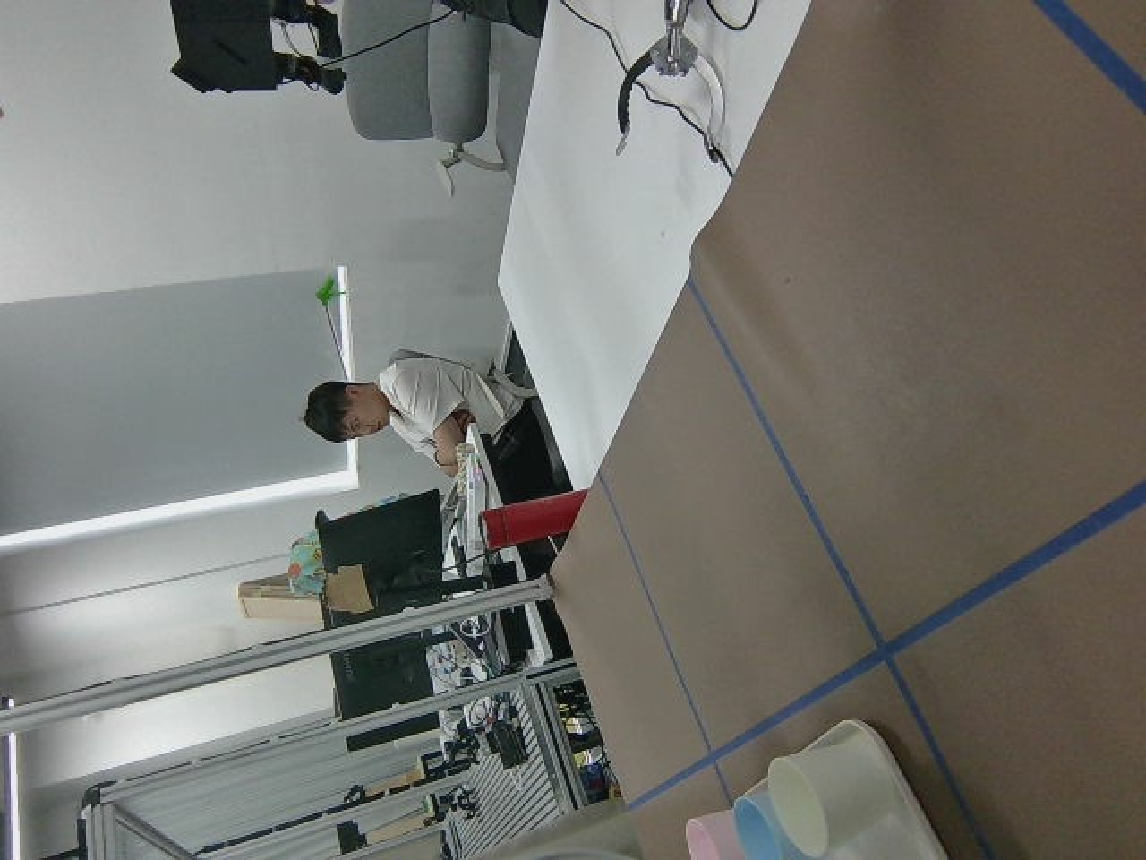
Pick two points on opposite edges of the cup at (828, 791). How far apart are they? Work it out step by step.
Actual size ≈ 10.1 cm
Opposite edges: (777, 818), (886, 763)
Apparent size = √((886 − 777)² + (818 − 763)²) = 122 px
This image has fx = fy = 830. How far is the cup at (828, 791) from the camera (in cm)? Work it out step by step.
Depth = focal length × actual size / apparent size = 830 × 10.1 / 122 = 68.7 cm
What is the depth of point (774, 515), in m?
0.764
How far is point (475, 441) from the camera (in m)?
2.276
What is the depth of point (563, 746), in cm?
189.8
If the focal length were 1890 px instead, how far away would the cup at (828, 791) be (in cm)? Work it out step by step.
Depth = focal length × actual size / apparent size = 1890 × 10.1 / 122 = 156.5 cm
